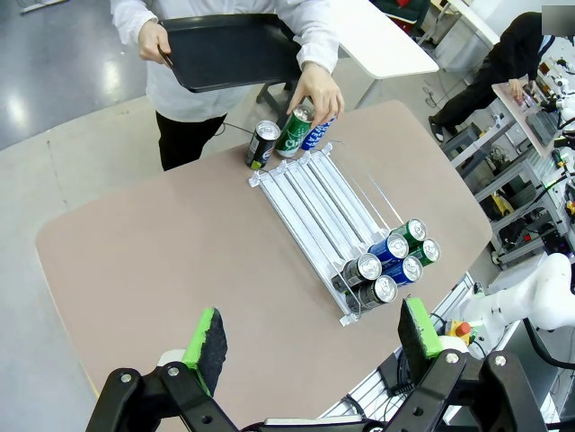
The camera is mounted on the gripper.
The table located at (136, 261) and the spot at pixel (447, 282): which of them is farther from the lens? The spot at pixel (447, 282).
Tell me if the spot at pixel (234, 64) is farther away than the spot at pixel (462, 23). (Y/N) N.
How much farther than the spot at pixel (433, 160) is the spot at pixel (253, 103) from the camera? Approximately 40.9 in.
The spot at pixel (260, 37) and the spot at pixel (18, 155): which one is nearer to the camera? The spot at pixel (260, 37).
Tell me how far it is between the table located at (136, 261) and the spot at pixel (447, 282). Approximately 30.4 in.
